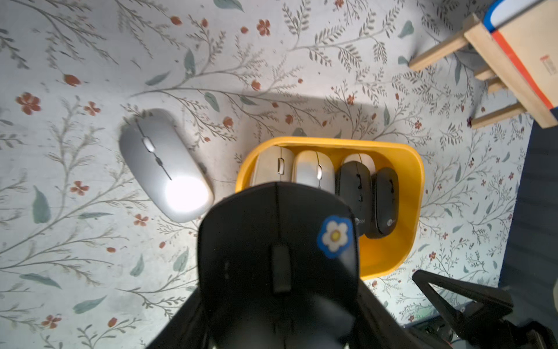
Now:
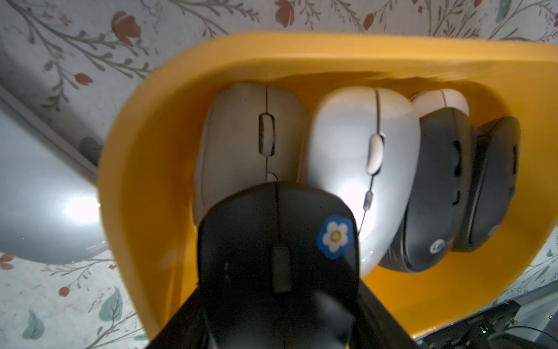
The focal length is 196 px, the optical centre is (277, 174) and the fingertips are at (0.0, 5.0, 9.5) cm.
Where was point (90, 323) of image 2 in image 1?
[167, 270]
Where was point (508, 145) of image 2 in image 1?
[386, 178]
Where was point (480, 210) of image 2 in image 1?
[377, 209]
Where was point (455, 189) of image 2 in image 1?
[359, 194]
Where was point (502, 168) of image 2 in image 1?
[385, 189]
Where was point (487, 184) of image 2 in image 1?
[379, 196]
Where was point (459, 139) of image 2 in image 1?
[359, 173]
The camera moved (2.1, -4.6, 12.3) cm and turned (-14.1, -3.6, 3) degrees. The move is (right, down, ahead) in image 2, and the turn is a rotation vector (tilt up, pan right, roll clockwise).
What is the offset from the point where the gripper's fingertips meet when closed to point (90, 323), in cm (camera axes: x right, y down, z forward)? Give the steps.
Match in image 1: (167, 270)
Lens distortion: small
Without the rotation = (167, 270) rotated by (14.1, 3.6, -3) degrees = (194, 218)
Shift in y = 218 - 323 = -105 px
Pixels from centre = 218 - 174 = 44 px
Depth = (focal length * move down - pixels from centre * move ahead) / shift = (196 * (-4.6) - 44 * 12.3) / (-105) = (-901.6 - 541.2) / (-105) = -1442.8 / (-105) = 13.7 cm
Right of the camera ~ -13.2 cm
Down from the camera ~ 9.8 cm
Offset = (right, down, depth) - fingertips = (-13.2, 9.8, 13.7) - (0.0, 5.0, 9.5) = (-13.2, 4.8, 4.2) cm
Would the fingertips close on that exact spot? no
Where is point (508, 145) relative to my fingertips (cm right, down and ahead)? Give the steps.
Match in image 1: (386, 178)
Lens distortion: small
Without the rotation = (386, 178) rotated by (14.1, 3.6, -3) degrees = (405, 122)
Shift in x = 405 - 508 = -103 px
Pixels from centre = 405 - 277 = 128 px
Depth = (focal length * move right - pixels from centre * move ahead) / shift = (196 * 2.1 - 128 * 12.3) / (-103) = (411.6 - 1574.4) / (-103) = -1162.8 / (-103) = 11.3 cm
Right of the camera = (x - centre x) * depth / focal length = (508 - 277) * 11.3 / 196 = 13.3 cm
Down from the camera = (y - centre y) * depth / focal length = (145 - 174) * 11.3 / 196 = -1.7 cm
Offset = (right, down, depth) - fingertips = (13.3, -1.7, 11.3) - (0.0, 5.0, 9.5) = (13.3, -6.7, 1.8) cm
Would the fingertips close on that exact spot? no
